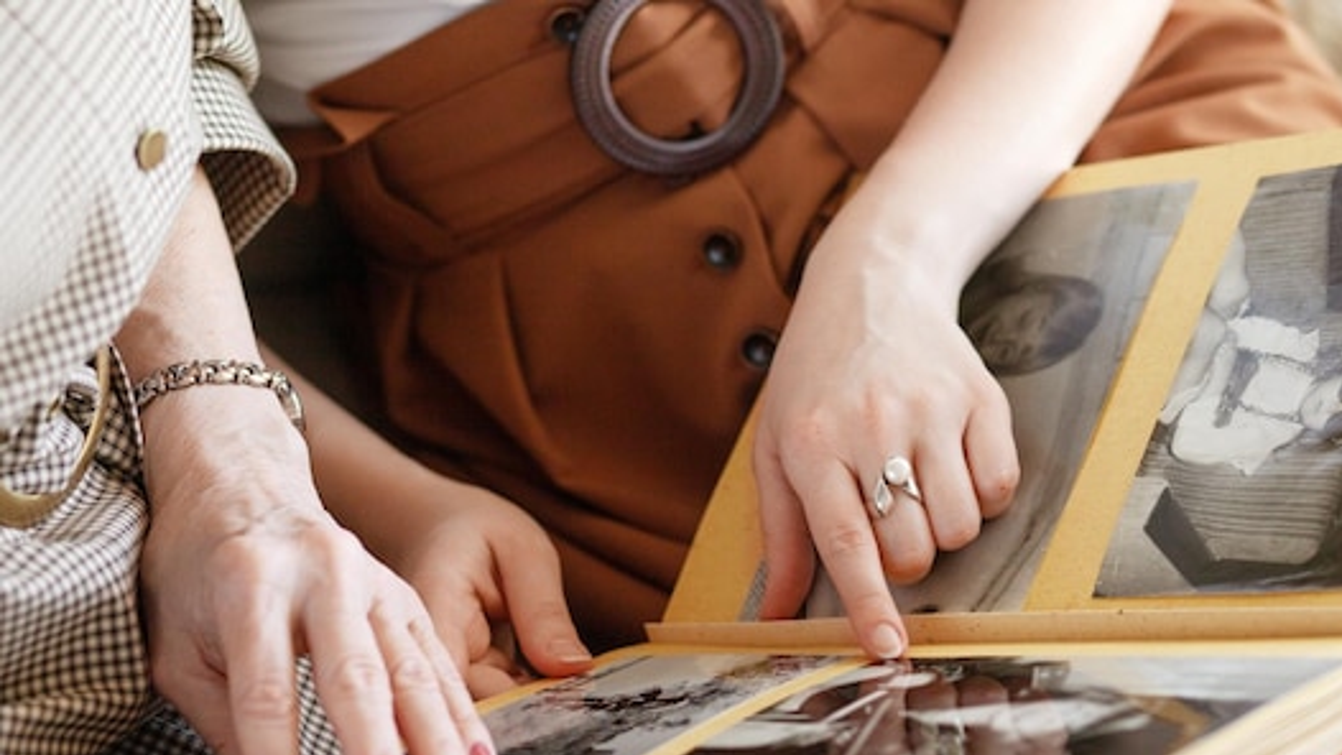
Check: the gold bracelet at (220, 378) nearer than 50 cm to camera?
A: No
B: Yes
A: No
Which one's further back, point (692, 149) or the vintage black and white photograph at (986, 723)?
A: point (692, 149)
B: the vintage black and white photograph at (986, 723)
A: point (692, 149)
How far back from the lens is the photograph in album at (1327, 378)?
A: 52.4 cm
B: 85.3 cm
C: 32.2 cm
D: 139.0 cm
B: 85.3 cm
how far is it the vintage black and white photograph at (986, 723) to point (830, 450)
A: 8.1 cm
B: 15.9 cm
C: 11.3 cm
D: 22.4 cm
B: 15.9 cm
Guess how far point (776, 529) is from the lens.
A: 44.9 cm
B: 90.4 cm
B: 90.4 cm
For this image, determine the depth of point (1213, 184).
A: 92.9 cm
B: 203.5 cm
A: 92.9 cm
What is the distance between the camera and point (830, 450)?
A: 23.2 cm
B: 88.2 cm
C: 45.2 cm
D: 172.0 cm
B: 88.2 cm
